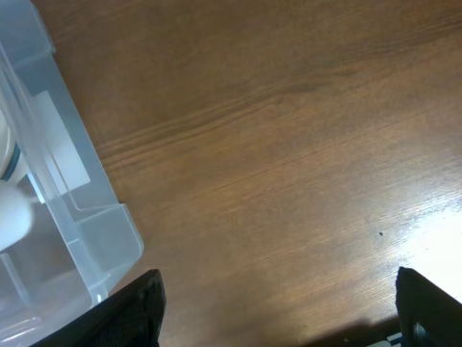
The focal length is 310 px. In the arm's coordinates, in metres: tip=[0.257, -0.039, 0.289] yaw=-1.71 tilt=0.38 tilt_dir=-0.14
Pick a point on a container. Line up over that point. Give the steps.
Container: pixel (39, 283)
Spot straight below the gripper: (274, 188)
Offset right in the picture ≈ -0.304 m
Offset up in the picture ≈ -0.128 m
Picture right, in the arm's axes = (cos(yaw), sin(yaw)) = (cos(-1.71), sin(-1.71)) = (-0.139, -0.990)
Picture up, in the arm's axes = (-sin(yaw), cos(yaw)) = (0.990, -0.139)
Move = offset right × picture right + offset up × picture up = -0.304 × (-0.139, -0.990) + (-0.128) × (0.990, -0.139) = (-0.084, 0.319) m
Target = tip + move = (0.257, -0.039) + (-0.084, 0.319) = (0.173, 0.280) m
Distance to move = √((-0.084)² + 0.319²) = 0.330 m
Lined up to begin with (within 0.02 m)? 0.330 ≥ 0.02, so no
